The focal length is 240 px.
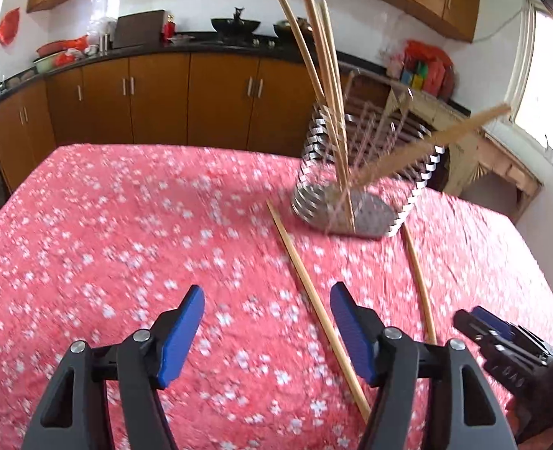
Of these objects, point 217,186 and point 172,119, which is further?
point 172,119

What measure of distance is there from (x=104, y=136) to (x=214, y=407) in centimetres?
166.7

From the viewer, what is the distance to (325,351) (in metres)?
0.158

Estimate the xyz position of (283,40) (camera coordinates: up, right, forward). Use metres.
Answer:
(1.124, 0.055, 1.123)

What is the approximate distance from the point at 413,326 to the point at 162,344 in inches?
8.43

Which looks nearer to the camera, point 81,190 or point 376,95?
point 81,190

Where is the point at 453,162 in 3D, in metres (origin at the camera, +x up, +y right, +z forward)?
(0.236, 0.667, 0.685)

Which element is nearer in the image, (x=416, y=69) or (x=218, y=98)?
(x=218, y=98)

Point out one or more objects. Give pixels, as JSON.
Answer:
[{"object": "wire holder", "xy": [361, 177]}]

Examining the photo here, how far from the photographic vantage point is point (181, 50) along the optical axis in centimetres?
91.0

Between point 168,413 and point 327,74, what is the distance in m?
0.276

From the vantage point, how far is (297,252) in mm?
226

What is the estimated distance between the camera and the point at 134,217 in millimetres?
215

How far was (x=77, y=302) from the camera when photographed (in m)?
0.135

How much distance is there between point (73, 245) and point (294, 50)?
1433 millimetres

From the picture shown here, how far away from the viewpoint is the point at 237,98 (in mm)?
1151

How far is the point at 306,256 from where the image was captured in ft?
0.736

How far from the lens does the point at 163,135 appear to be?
1.252 metres
